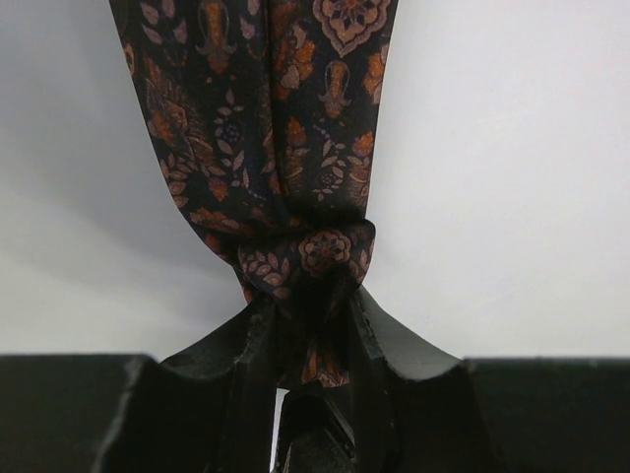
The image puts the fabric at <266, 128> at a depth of 9.1 centimeters.
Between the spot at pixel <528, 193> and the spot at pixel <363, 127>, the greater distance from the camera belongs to the spot at pixel <528, 193>.
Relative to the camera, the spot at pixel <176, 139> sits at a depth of 9.1 centimeters.
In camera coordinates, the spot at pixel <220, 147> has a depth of 9.2 centimeters.
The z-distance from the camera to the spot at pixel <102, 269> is 14.3 centimeters.
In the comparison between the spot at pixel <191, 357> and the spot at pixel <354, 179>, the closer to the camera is the spot at pixel <191, 357>.
